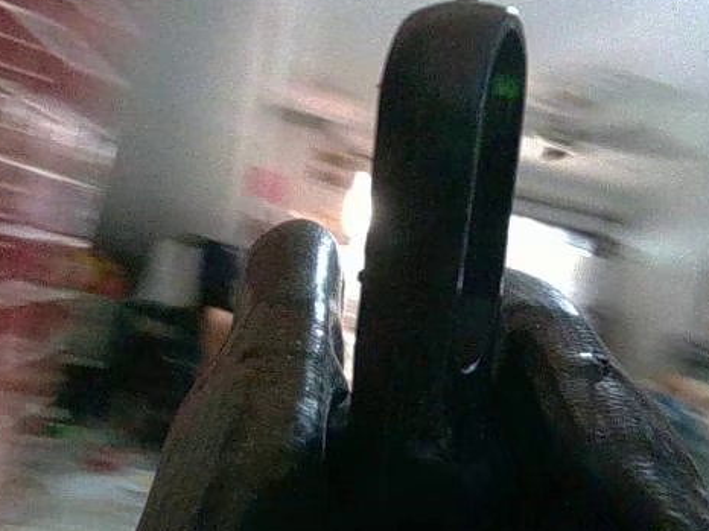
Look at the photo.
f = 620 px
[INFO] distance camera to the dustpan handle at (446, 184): 0.061 metres
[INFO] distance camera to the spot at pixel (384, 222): 0.063 metres
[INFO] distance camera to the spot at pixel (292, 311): 0.072 metres
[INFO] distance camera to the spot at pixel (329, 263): 0.085 metres
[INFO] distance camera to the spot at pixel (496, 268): 0.074 metres
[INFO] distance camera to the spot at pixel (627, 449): 0.058 metres
